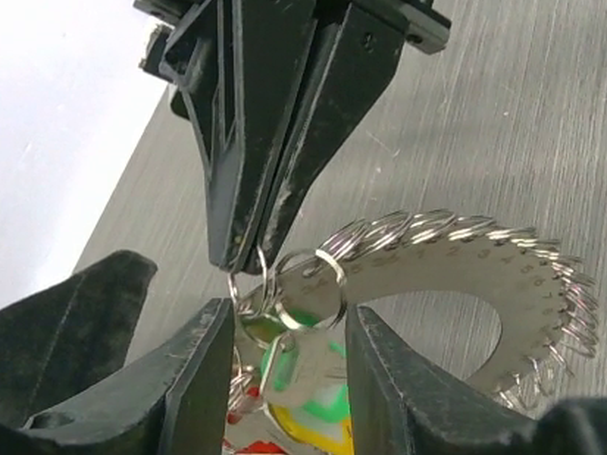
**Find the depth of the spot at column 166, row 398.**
82 millimeters

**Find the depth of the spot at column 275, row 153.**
152 millimeters

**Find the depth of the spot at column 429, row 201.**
390 millimeters

